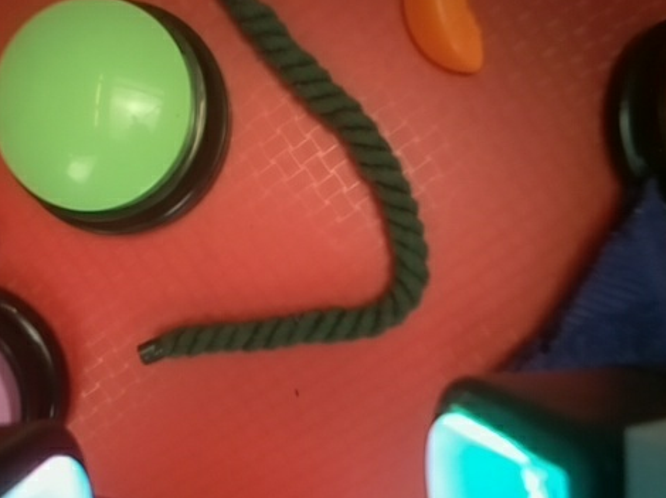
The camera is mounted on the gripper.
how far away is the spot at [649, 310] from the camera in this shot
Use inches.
Somewhere near 7.2in.
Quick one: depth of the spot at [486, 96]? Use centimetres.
Roughly 18.8cm.
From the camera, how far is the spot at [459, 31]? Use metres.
Maybe 0.176m.
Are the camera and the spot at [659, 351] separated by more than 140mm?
Yes
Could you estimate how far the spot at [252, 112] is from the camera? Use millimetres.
It's about 180mm away.
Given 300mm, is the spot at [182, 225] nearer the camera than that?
Yes
